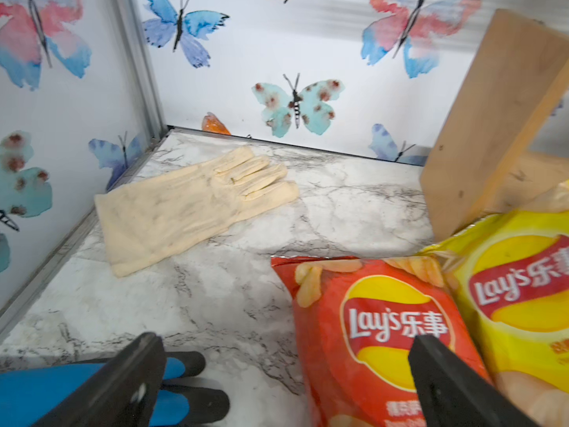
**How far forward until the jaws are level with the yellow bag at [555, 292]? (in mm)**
75 mm along the approach axis.

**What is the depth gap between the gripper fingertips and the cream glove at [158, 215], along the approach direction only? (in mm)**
Approx. 217 mm.

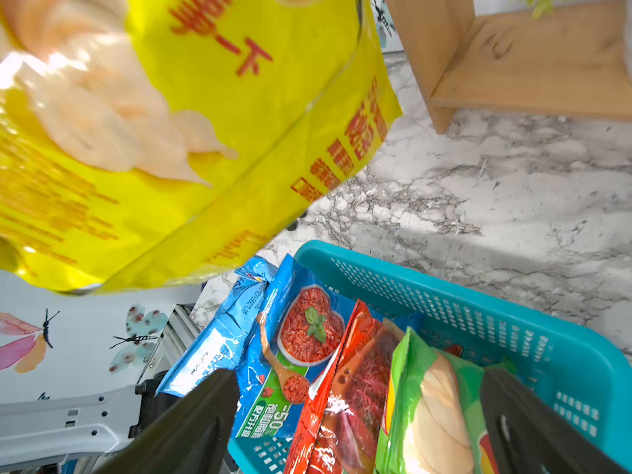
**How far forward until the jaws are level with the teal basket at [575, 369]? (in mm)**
93 mm along the approach axis.

